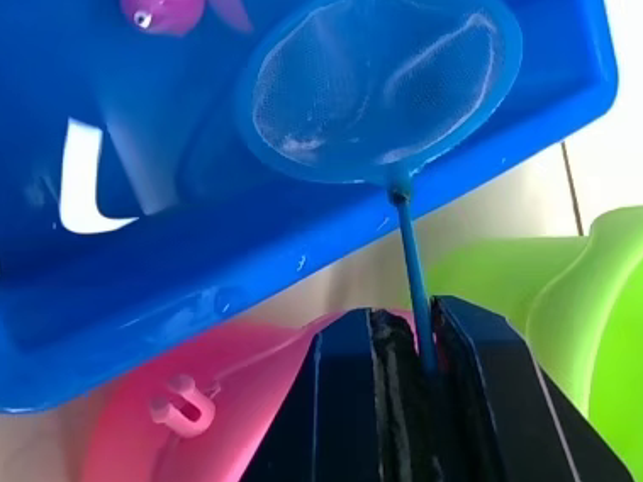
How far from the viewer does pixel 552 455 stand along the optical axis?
0.201 ft

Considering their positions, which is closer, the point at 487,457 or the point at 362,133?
the point at 487,457

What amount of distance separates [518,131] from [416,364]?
0.129m

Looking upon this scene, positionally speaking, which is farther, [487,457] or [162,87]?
[162,87]

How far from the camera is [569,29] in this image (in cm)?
20.3

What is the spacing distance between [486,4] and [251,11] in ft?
0.232

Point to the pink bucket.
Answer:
[180, 470]

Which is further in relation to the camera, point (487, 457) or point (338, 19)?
point (338, 19)

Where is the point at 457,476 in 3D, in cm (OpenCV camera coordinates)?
(1.3, 2.3, 6.4)

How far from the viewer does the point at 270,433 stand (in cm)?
6.6

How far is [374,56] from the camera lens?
6.70 inches

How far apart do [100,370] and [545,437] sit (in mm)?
101

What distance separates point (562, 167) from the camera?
30.8 cm

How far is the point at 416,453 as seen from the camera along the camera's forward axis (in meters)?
0.065

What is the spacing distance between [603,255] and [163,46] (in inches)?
5.60

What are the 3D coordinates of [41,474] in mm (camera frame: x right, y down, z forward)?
(-77, 64, 185)

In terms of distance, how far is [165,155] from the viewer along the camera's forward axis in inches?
7.52

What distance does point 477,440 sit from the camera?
64 mm
